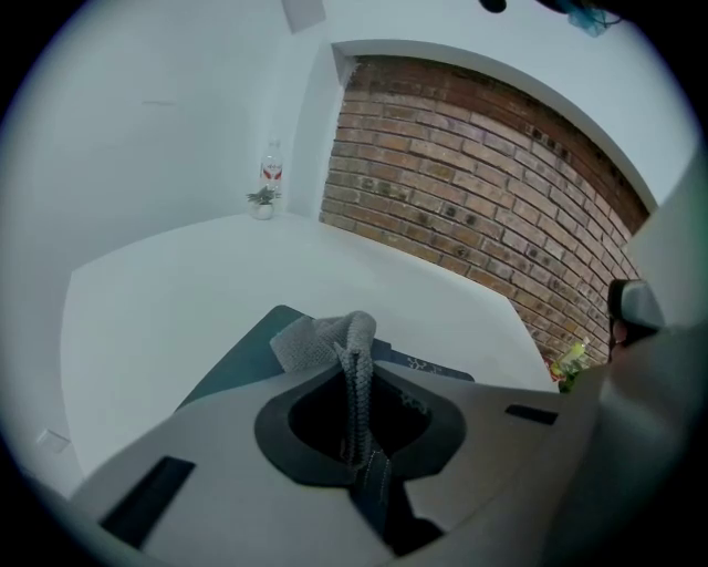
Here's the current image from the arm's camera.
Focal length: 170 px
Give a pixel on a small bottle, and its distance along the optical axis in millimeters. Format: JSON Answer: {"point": [270, 168], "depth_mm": 392}
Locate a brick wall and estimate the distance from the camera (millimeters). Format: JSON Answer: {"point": [477, 187], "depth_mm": 453}
